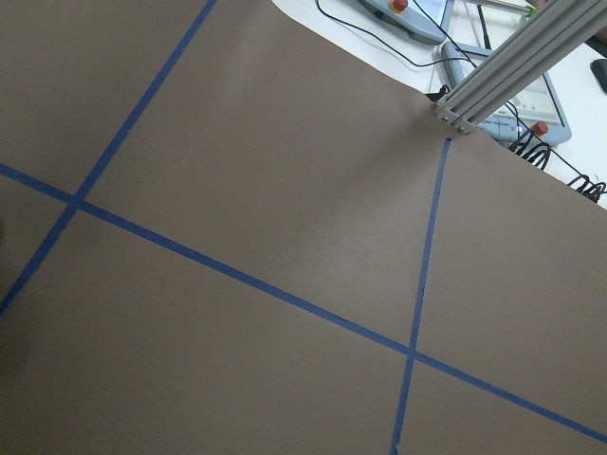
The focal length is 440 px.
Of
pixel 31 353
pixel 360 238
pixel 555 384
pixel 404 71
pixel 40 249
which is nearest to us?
pixel 31 353

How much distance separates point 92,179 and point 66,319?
0.465 feet

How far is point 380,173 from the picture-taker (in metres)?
0.602

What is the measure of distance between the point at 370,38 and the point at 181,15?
427 mm

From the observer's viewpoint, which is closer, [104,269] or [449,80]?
[104,269]

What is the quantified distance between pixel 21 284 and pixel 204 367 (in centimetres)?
17.8

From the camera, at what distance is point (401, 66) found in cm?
87.1

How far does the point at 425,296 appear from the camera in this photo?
557 mm

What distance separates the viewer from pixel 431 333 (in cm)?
53.9

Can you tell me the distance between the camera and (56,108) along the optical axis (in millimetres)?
458

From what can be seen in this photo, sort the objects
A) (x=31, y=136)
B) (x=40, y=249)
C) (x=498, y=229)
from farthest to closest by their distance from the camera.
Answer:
(x=498, y=229)
(x=31, y=136)
(x=40, y=249)

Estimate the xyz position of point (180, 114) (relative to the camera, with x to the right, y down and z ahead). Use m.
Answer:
(-0.143, -0.135, 0.513)

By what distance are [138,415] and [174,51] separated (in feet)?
1.358

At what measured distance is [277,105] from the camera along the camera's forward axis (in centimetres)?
57.5

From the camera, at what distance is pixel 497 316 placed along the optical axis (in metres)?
0.591

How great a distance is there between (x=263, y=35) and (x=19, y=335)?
0.468 meters

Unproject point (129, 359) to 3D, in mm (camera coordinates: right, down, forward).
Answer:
(-158, 117, 399)

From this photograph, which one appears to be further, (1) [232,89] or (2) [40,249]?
(1) [232,89]

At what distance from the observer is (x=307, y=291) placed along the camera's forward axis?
494 millimetres

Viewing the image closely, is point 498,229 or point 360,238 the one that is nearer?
point 360,238

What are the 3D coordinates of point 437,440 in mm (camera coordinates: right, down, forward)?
(149, 234, 490)

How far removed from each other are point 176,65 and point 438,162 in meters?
0.387

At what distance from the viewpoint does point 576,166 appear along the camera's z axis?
0.984m
